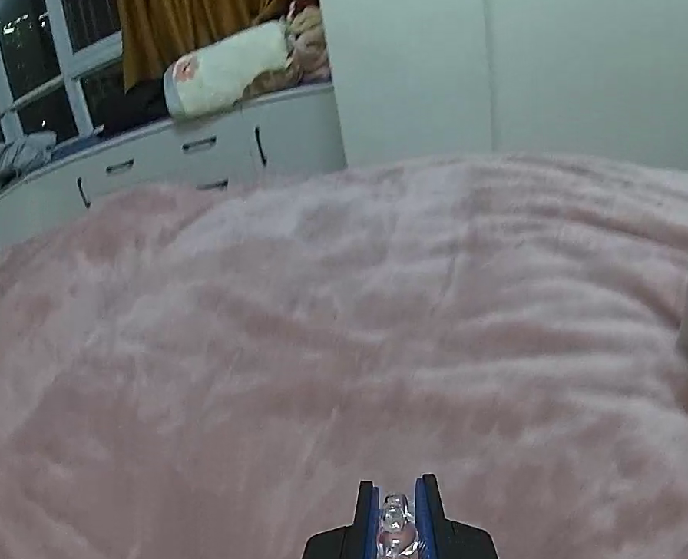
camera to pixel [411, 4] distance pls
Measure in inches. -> 38.8
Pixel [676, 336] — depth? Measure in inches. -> 12.2
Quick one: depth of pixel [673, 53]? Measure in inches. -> 38.5
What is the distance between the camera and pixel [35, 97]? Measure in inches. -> 82.6
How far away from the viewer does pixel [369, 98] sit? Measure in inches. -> 44.4
